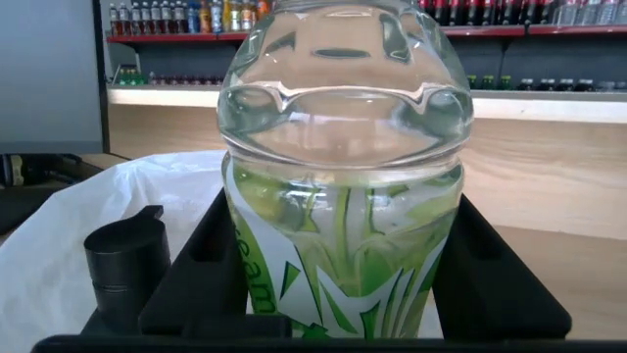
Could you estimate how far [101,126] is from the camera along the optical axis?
1.417ft

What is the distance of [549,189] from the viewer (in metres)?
0.440

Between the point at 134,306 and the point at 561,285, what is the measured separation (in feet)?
1.324

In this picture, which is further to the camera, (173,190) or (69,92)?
(69,92)

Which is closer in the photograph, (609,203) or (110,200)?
(110,200)

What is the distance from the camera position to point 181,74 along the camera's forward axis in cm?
188.6

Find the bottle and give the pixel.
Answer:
(343, 186)

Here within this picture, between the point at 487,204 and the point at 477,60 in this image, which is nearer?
the point at 487,204

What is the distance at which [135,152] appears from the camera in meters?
0.590

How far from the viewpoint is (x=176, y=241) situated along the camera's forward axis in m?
0.304

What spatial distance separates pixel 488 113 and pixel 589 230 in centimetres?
28.2

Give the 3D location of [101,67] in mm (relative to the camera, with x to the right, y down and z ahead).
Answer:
(-276, -147, 419)

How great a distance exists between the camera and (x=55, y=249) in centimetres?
20.9

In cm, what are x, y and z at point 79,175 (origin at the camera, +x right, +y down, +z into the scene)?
(-43.9, -0.9, 60.6)

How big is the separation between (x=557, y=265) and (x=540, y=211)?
99mm

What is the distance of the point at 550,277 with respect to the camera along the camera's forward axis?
0.355 m

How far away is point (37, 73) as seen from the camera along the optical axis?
42.0 centimetres

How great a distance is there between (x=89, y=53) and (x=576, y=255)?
0.668m
